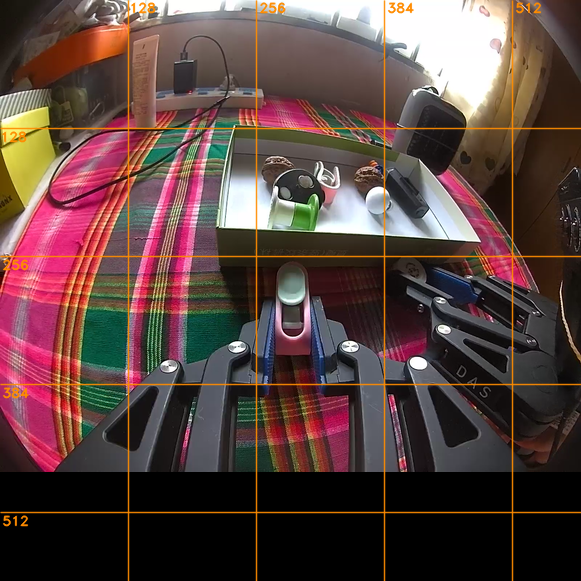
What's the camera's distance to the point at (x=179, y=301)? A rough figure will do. It's roughly 12 cm from the lens.
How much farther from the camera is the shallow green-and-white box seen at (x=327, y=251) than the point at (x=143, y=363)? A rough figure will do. The gap is 5 cm.
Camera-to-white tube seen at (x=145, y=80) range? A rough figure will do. It's 19 cm away.
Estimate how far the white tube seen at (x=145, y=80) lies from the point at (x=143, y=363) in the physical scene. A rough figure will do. I get 32 cm.
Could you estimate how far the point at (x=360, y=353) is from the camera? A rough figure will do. I'd say 7 cm.
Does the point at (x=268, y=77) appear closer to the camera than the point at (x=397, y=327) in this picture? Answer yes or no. no
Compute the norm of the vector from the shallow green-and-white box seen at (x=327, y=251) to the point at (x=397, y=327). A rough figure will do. The distance is about 7 cm.
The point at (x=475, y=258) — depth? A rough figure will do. It's 20 cm away.
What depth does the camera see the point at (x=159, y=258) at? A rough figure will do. Roughly 13 cm.
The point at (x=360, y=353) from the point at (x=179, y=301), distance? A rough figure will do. Roughly 10 cm.
